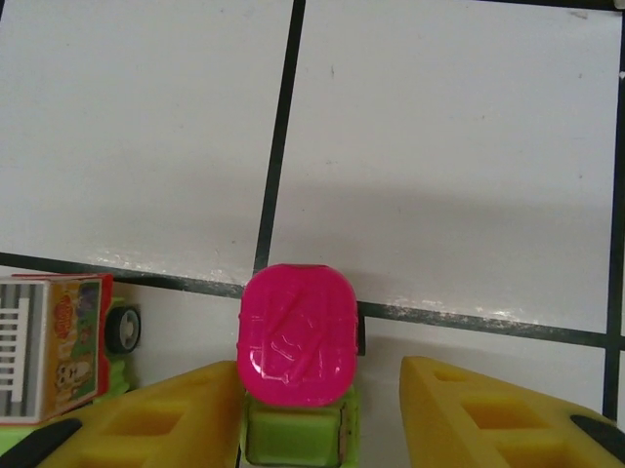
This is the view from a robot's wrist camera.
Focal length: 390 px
Would moving the grey-brown-topped toy at pixel (54, 346) left or right bring it to the horizontal centre of the image?
A) left B) right
B
Which way along the image's horizontal axis does the grey-brown-topped toy at pixel (54, 346) need to go to meet the magenta-topped toy at pixel (296, 334)? Pick left or right.
A) left B) right
B
